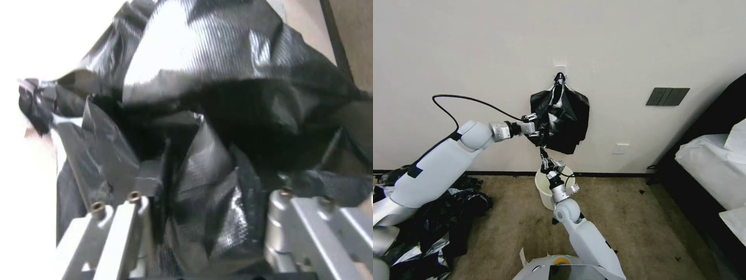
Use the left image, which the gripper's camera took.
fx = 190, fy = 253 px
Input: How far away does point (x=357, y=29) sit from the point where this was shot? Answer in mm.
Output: 650 mm
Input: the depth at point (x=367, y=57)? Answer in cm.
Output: 60.9 cm
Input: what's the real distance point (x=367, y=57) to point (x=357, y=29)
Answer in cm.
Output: 9.7 cm
